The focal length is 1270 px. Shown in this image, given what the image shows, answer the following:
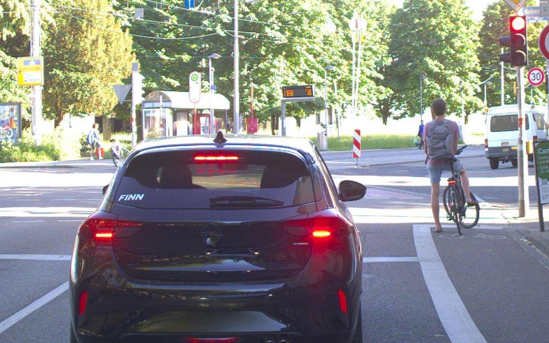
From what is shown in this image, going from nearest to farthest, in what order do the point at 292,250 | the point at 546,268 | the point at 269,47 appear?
the point at 292,250, the point at 546,268, the point at 269,47

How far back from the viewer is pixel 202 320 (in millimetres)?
6907

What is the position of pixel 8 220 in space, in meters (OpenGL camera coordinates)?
(-4.14, -0.76, -19.94)

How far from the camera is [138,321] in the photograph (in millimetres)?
7024

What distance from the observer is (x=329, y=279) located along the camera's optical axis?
6.99 meters

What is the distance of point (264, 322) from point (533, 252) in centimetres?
888

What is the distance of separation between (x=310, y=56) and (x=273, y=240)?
232 ft

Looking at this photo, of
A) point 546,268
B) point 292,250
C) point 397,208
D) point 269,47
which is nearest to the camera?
point 292,250

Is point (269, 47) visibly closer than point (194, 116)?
No

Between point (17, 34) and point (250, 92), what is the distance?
42.9ft

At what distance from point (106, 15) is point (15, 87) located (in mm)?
5707

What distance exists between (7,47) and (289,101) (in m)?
20.7

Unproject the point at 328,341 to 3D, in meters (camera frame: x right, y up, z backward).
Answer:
(0.30, -0.93, -7.02)

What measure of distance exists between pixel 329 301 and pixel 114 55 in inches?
2254

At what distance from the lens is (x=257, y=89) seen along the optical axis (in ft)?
249

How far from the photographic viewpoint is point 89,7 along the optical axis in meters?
63.8

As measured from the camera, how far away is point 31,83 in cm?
5600

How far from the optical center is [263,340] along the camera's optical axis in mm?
6892

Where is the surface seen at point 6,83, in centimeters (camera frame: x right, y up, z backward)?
(-1254, 410, -5985)

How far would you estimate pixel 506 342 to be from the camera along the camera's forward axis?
885cm

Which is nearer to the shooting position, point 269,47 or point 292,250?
point 292,250

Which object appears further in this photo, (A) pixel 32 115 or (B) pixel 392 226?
(A) pixel 32 115

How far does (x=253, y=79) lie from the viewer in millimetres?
75713
